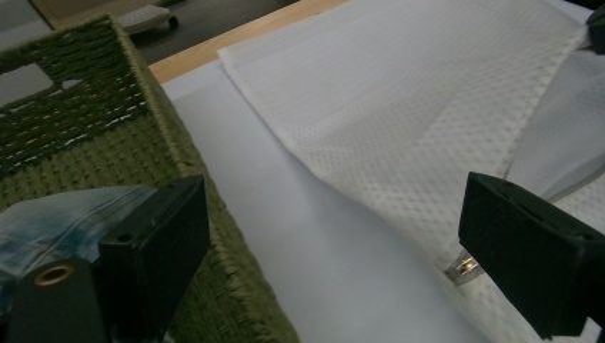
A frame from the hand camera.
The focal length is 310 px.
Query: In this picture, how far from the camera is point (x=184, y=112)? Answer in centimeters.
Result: approx. 38.1 centimeters
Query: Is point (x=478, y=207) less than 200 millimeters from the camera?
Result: yep
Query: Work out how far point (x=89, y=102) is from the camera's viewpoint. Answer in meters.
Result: approx. 0.351 meters
